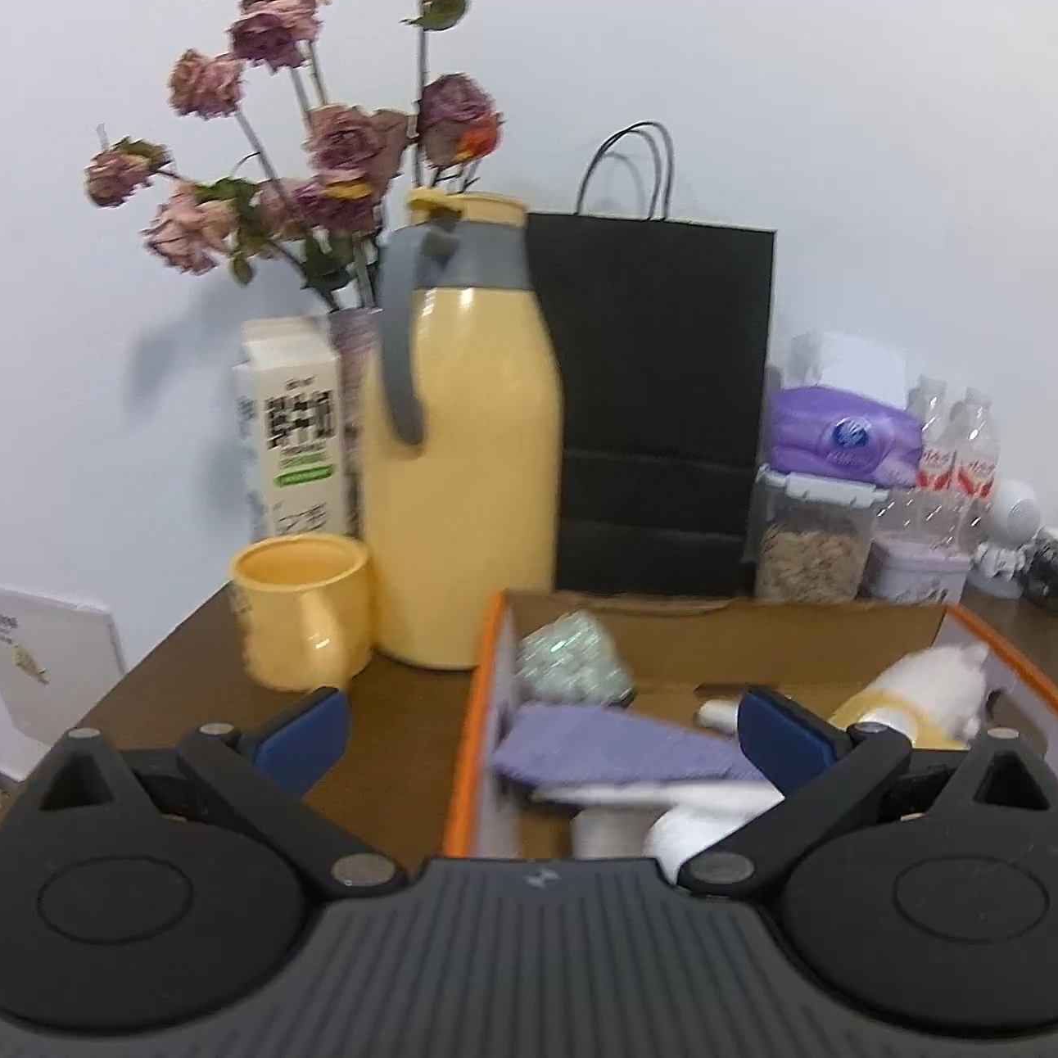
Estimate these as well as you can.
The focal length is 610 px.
Suppose the picture is mirrored left-to-right. Is the yellow mug then to the right or left of the tall yellow jug? Return JSON.
Answer: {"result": "right"}
With 12 o'clock as straight ahead, which is closer to the direction of the milk carton located at (287,379) for a viewer in front of the camera looking back at it: 9 o'clock or 3 o'clock? Return JSON.
Answer: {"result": "3 o'clock"}
Which way should the camera turn, left or right, for the milk carton located at (287,379) to still be visible after whatever is at the centre of the current view has left the frame? Return JSON.
Answer: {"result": "left"}
If x were measured leftward from the right edge, which of the yellow mug and the image centre would have the higher x, the object or the centre? Return JSON.
Answer: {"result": "the object"}
